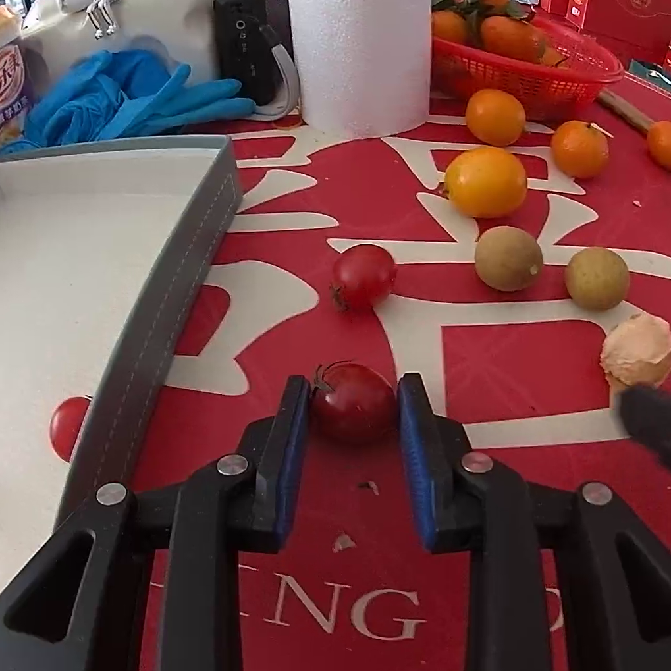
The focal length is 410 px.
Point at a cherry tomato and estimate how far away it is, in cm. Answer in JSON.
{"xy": [353, 411], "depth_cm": 10.8}
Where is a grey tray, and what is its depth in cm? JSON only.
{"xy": [178, 298], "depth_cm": 14.2}
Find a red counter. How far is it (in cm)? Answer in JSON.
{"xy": [509, 391], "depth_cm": 12.8}
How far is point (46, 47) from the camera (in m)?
0.197
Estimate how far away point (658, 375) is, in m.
0.110
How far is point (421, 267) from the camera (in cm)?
16.3
